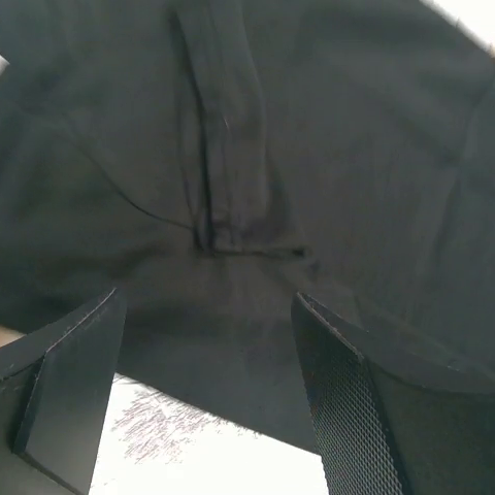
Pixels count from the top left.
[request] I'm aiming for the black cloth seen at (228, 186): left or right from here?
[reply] right
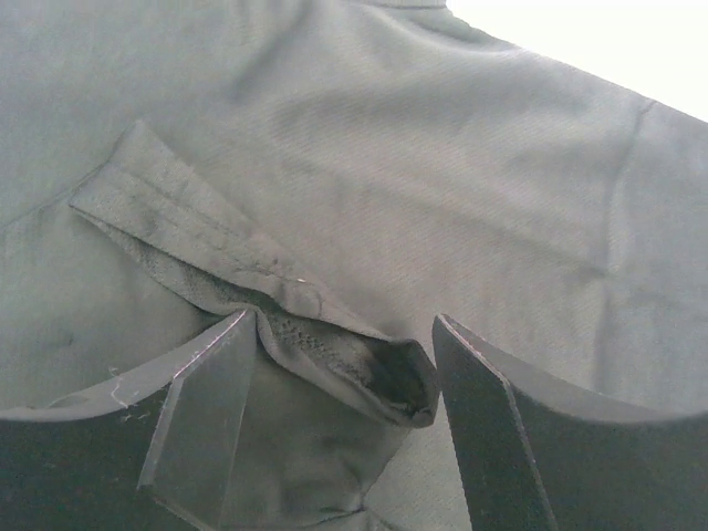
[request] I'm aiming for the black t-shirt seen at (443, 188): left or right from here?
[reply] right
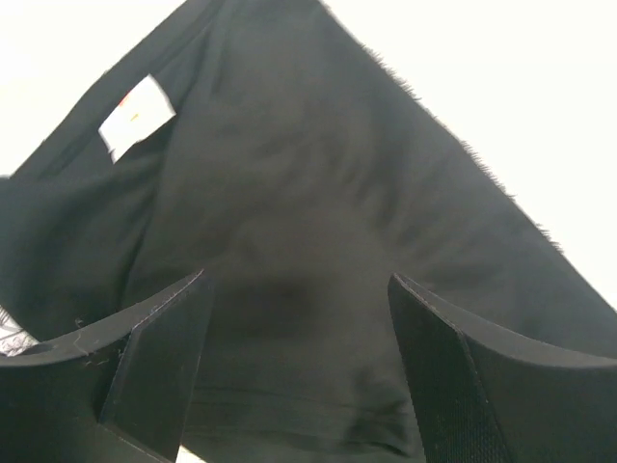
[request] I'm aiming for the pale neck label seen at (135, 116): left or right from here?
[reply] left
